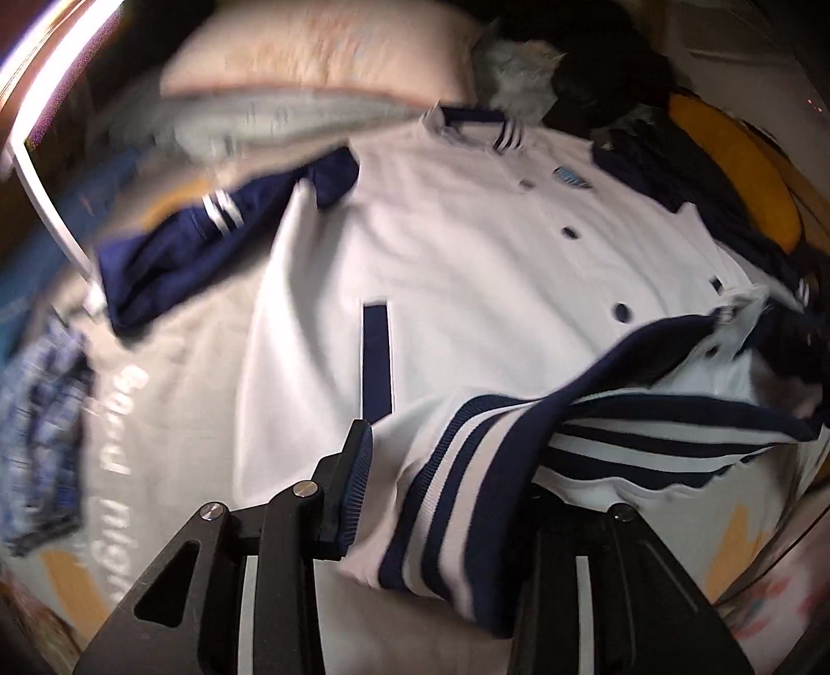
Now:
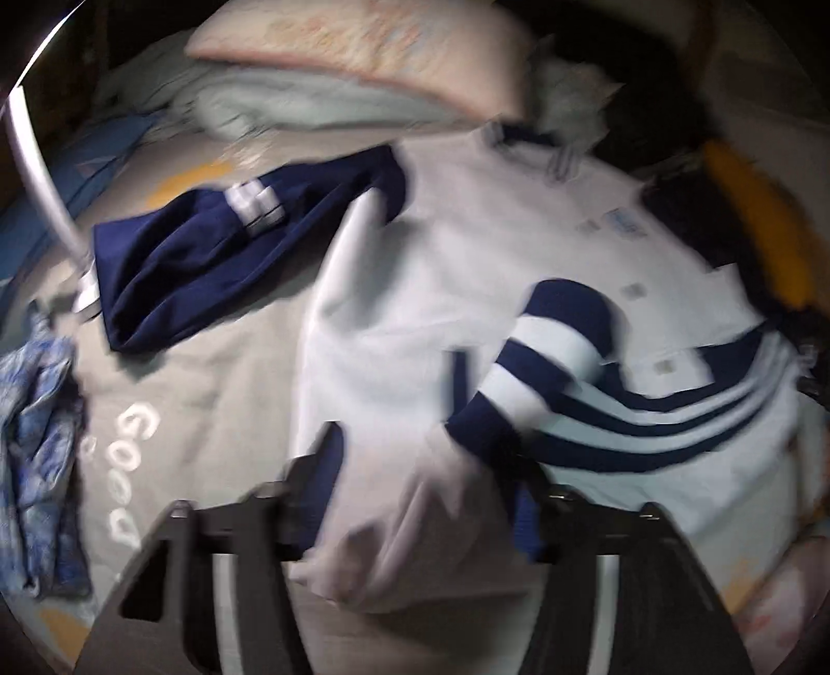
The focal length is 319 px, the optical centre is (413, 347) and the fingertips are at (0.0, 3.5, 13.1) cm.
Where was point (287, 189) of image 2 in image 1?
[244, 194]
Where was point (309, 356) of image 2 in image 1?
[256, 317]
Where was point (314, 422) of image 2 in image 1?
[258, 364]
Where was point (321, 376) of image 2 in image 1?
[264, 331]
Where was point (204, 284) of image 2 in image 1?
[181, 274]
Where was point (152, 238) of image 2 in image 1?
[143, 247]
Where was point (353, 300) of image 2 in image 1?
[292, 273]
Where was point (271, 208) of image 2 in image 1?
[232, 211]
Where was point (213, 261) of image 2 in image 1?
[189, 257]
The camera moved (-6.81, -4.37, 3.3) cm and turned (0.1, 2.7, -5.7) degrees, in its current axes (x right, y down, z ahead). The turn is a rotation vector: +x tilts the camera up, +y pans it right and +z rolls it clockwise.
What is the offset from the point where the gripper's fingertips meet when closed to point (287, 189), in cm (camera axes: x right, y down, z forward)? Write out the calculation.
Match in image 1: (244, 194)
Lens distortion: too large to triangulate
Estimated depth ~ 26.1 cm
Right of the camera ~ -12.0 cm
Down from the camera ~ -15.0 cm
From the fingertips = (right, down, depth) - fingertips = (-12.0, -15.0, 26.1) - (0.0, 3.5, 13.1) = (-12.0, -18.5, 13.0) cm
If I closed now, would that point be between the fingertips? no
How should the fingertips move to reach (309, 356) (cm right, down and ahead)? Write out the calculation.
Match in image 1: (256, 317)
Lens distortion: too large to triangulate
Estimated depth ~ 18.0 cm
Right of the camera ~ -6.1 cm
Down from the camera ~ 0.6 cm
From the fingertips = (right, down, depth) - fingertips = (-6.1, 0.6, 18.0) - (0.0, 3.5, 13.1) = (-6.1, -2.9, 4.9) cm
If I closed now, would that point be between the fingertips? no
